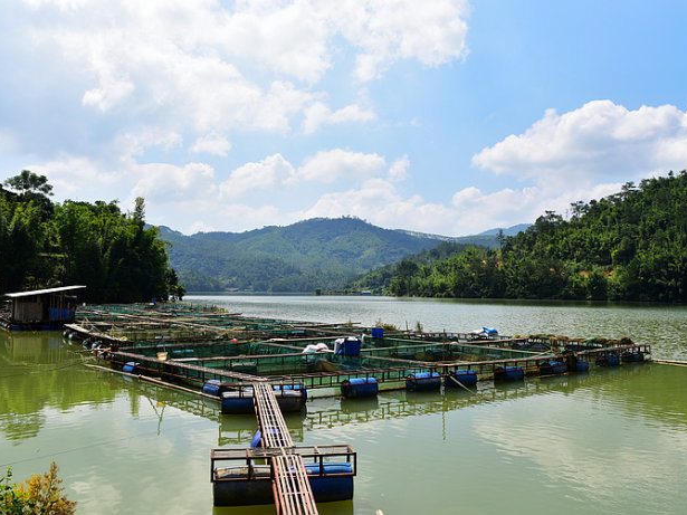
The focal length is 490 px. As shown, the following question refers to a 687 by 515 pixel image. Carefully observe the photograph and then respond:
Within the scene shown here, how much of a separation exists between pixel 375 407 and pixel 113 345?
50.2ft

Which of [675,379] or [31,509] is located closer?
[31,509]

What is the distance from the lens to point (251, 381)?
16.7 m

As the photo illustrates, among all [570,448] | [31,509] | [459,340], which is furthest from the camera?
[459,340]

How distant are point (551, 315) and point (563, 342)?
39919 mm

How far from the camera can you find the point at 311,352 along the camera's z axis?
22.8 metres

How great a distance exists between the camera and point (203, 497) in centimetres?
940

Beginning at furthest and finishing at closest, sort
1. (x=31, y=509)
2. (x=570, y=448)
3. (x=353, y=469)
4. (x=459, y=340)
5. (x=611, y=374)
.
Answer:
(x=459, y=340) → (x=611, y=374) → (x=570, y=448) → (x=353, y=469) → (x=31, y=509)

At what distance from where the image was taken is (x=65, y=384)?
774 inches

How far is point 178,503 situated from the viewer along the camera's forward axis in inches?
361

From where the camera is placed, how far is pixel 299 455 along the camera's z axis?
30.6 feet

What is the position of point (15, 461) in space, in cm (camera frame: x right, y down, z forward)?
(-751, 468, 1117)

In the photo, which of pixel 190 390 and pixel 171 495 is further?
pixel 190 390

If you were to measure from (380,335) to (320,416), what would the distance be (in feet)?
53.5

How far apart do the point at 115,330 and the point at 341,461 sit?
974 inches

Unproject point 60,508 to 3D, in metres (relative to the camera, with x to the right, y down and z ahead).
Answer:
(-3.96, 3.53, 6.84)

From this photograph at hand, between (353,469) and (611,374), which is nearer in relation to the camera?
(353,469)

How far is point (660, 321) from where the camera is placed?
56.1m

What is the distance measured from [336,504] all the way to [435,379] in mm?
11445

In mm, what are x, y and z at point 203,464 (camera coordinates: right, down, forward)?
(-3203, 4747, 11182)

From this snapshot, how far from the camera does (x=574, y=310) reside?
7949 cm

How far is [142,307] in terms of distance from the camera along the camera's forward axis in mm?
56143

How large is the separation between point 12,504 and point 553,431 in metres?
13.3
